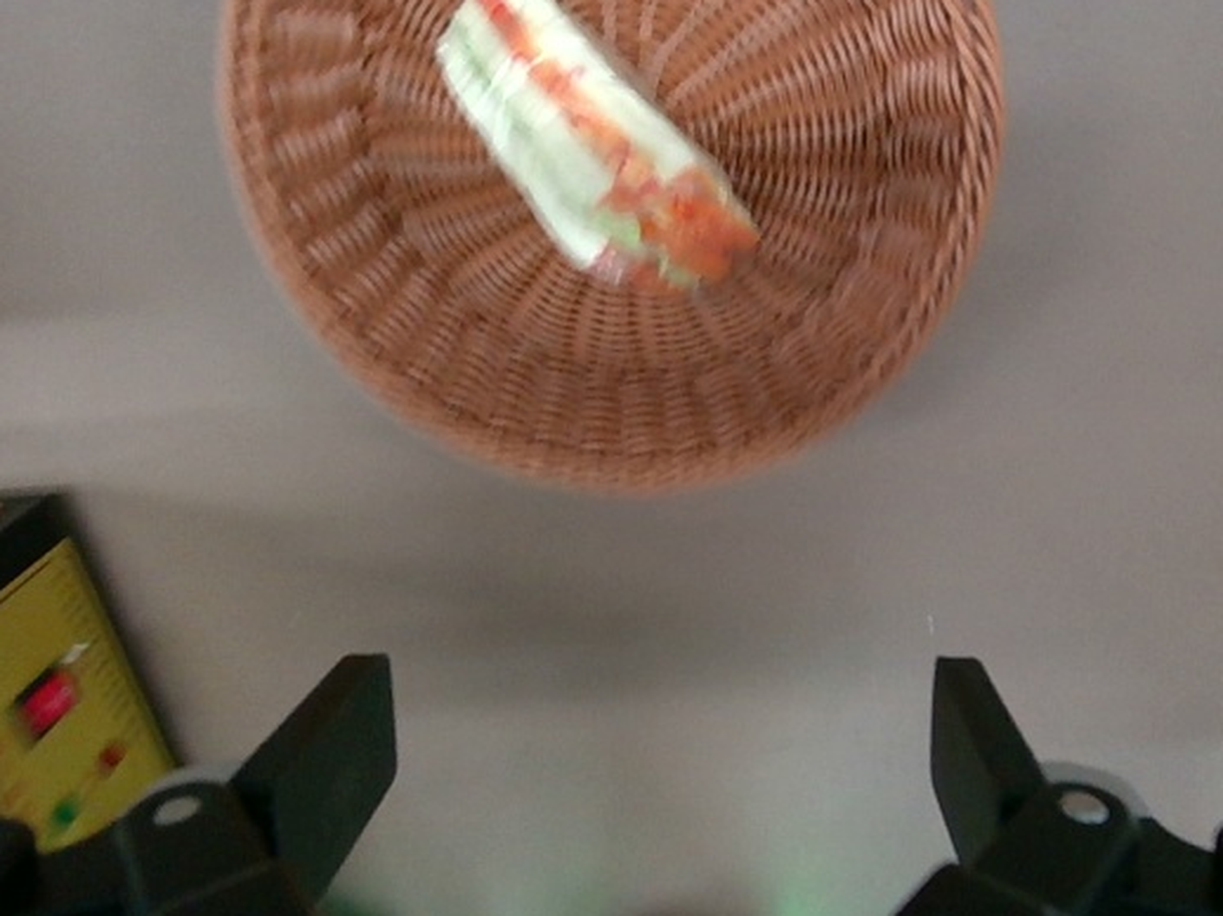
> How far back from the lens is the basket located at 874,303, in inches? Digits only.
15.2
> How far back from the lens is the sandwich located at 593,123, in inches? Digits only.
11.4
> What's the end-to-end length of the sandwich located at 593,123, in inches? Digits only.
5.6
